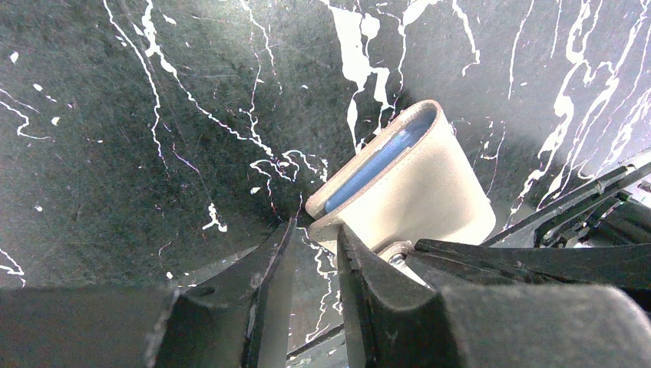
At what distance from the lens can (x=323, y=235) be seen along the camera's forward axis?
14.9 centimetres

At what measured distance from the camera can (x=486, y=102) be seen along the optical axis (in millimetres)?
169

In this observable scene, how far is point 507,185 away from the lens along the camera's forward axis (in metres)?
0.230

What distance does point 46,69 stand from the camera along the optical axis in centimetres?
8.2

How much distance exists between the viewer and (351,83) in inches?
4.96

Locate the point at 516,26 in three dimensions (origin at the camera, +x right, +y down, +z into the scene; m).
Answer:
(0.089, -0.073, 0.149)

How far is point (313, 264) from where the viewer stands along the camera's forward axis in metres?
0.177

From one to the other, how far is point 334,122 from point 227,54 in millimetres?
49

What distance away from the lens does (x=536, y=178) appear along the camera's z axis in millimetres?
244

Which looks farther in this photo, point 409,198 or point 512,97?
point 512,97

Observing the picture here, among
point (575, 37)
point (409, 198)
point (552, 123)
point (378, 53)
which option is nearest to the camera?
point (378, 53)

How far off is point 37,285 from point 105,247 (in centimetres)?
2.5

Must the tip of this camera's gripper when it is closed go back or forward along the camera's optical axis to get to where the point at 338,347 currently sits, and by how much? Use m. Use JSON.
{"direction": "forward", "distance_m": 0.106}

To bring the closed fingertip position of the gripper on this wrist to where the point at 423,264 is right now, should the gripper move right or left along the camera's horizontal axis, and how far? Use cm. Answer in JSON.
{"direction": "right", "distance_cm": 5.1}

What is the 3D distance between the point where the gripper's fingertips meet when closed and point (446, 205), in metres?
0.069

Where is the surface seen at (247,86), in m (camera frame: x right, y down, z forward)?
(-0.023, -0.033, 0.108)

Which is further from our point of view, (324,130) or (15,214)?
(324,130)

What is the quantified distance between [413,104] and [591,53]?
128 millimetres

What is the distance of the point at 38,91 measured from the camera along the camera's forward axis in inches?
3.30

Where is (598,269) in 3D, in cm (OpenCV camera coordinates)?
(9.0, 2.7, 10.6)

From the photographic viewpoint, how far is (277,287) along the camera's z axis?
0.300ft

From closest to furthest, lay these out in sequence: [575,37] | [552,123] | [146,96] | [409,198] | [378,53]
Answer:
[146,96] → [378,53] → [409,198] → [575,37] → [552,123]

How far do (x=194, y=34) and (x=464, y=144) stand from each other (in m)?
0.145

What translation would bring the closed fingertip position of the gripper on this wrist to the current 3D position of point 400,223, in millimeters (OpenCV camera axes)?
(41, 0, 10)

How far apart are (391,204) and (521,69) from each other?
0.100 m
